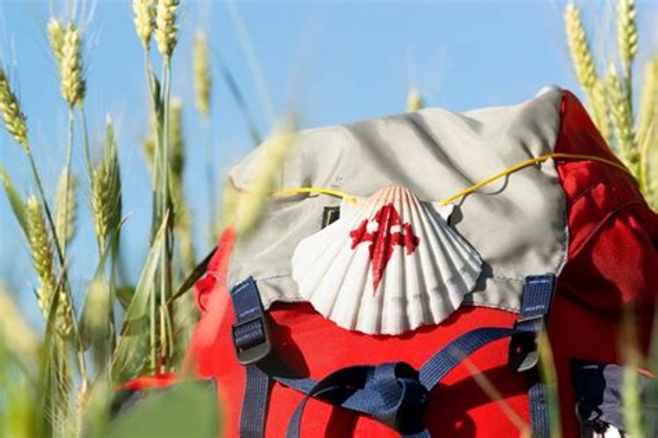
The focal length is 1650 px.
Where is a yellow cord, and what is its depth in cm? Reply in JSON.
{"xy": [474, 187], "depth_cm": 107.4}
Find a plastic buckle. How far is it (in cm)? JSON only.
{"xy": [525, 345], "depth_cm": 99.8}
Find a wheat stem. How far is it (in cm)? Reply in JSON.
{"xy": [167, 207], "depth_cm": 120.2}
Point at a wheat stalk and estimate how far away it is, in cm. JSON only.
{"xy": [179, 187], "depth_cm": 131.0}
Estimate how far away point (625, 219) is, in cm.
109.3
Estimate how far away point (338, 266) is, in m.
1.046
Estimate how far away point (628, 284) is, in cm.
106.7
